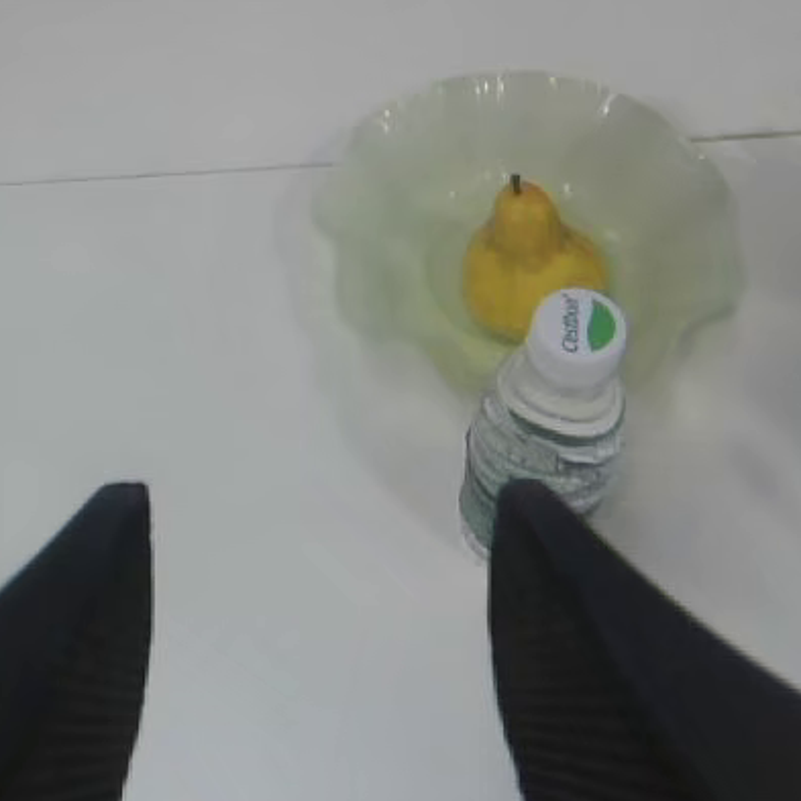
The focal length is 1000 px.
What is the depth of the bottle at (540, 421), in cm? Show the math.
Actual span ≈ 5.7 cm
Edge pixels: (474, 414), (620, 430)
Span in the image = sqrt((620 - 474)^2 + (430 - 414)^2) = 147 px
Depth = focal length * actual span / span in the image = 1000 * 5.7 / 147 = 38.8 cm
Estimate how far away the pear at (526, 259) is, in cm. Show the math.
Actual span ≈ 7.0 cm
Edge pixels: (469, 312), (568, 222)
Span in the image = sqrt((568 - 469)^2 + (312 - 222)^2) = 134 px
Depth = focal length * actual span / span in the image = 1000 * 7.0 / 134 = 52.2 cm
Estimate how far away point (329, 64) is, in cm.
68.2
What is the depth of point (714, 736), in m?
0.07
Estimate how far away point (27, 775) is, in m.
0.07
